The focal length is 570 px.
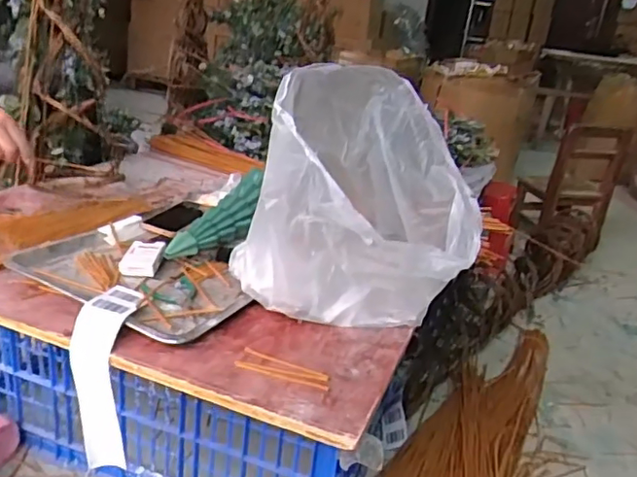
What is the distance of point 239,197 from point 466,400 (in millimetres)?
848

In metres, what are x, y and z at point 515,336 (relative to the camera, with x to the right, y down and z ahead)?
(0.740, 0.369, 2.175)

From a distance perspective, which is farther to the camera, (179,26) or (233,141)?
(179,26)

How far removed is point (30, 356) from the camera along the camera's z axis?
1116mm

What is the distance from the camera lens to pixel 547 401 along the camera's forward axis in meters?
1.749

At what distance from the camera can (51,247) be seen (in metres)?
0.956

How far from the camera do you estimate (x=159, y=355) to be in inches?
29.10

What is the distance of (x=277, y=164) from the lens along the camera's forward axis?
0.742 meters

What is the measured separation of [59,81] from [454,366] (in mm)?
1315

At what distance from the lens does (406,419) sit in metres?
1.435

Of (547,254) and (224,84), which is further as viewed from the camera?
(547,254)

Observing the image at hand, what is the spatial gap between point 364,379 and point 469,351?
1087 millimetres

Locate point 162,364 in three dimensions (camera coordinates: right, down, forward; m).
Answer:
(-0.199, 0.162, 0.727)

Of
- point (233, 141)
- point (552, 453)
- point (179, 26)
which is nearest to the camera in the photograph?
point (552, 453)

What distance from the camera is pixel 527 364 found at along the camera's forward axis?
188.1cm

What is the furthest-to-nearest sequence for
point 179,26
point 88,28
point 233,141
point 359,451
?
point 179,26, point 233,141, point 88,28, point 359,451

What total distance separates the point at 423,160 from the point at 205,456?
66.2 centimetres

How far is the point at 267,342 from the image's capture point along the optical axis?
80.7 cm

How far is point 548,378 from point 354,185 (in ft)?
4.593

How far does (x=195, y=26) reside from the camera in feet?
8.861

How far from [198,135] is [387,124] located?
3.876 feet

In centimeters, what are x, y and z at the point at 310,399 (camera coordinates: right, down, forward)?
(-0.9, 19.4, 68.9)

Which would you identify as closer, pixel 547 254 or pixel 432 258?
pixel 432 258
